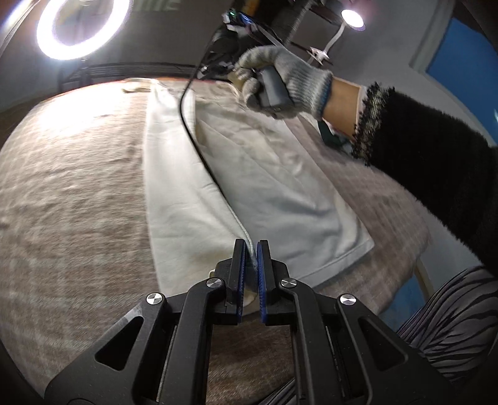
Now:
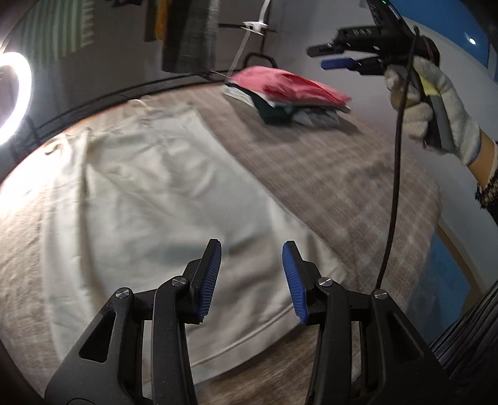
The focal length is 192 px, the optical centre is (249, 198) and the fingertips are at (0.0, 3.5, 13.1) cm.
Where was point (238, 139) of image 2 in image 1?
[311, 148]
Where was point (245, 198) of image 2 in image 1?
[323, 187]
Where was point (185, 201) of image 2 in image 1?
[290, 176]
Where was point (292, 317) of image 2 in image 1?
[349, 258]
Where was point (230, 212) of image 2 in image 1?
[316, 192]
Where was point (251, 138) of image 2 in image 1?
[318, 151]
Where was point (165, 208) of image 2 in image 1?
[275, 175]
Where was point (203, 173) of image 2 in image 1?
[296, 162]
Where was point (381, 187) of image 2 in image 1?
[390, 212]
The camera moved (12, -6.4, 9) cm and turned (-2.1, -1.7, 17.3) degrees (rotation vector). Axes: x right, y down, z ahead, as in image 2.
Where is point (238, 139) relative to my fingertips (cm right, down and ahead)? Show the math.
Match in image 1: (311, 148)
Lens distortion: small
Corrected for the turn = (311, 148) rotated by (2.1, 1.7, -17.3) degrees = (299, 123)
Disparity in x = 299 - 238 = 61 px
Pixels from centre = 299 - 249 = 50 px
Depth = (focal length * move right - pixels from centre * move ahead) / disparity = (192 * 12 - 50 * 9) / 61 = (2304 - 450) / 61 = 1854 / 61 = 30.4 cm
Right of the camera ≈ -1.7 cm
Down from the camera ≈ -9.6 cm
Offset = (right, down, depth) - fingertips = (-1.7, -9.6, 30.4) - (0.0, 3.5, 13.1) = (-1.7, -13.1, 17.3) cm
Between the fingers? no
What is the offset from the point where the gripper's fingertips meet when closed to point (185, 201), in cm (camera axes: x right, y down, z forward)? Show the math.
Match in image 1: (290, 176)
Lens distortion: small
Corrected for the turn = (290, 176) rotated by (2.1, 1.7, -17.3) degrees = (287, 157)
Disparity in x = 287 - 185 = 102 px
Pixels from centre = 287 - 249 = 38 px
Depth = (focal length * move right - pixels from centre * move ahead) / disparity = (192 * 12 - 38 * 9) / 102 = (2304 - 342) / 102 = 1962 / 102 = 19.2 cm
Right of the camera ≈ -6.6 cm
Down from the camera ≈ 0.4 cm
Offset = (right, down, depth) - fingertips = (-6.6, 0.4, 19.2) - (0.0, 3.5, 13.1) = (-6.6, -3.1, 6.1) cm
Between the fingers? no
